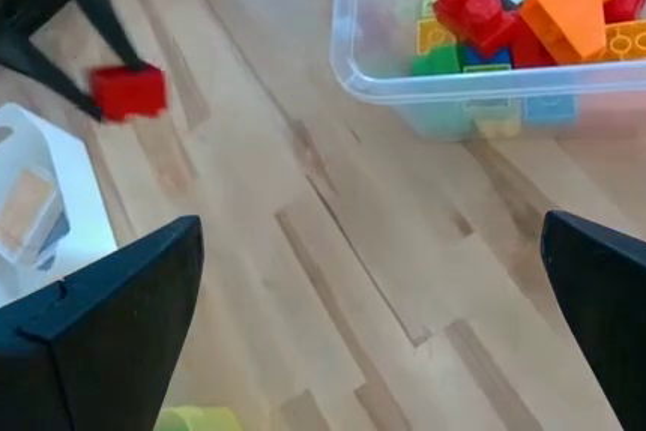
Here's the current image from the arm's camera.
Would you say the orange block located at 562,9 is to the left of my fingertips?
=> no
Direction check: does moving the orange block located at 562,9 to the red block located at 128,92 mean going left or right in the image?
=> left
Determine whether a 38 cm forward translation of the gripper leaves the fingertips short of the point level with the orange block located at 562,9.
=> no
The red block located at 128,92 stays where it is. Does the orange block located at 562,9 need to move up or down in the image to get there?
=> down
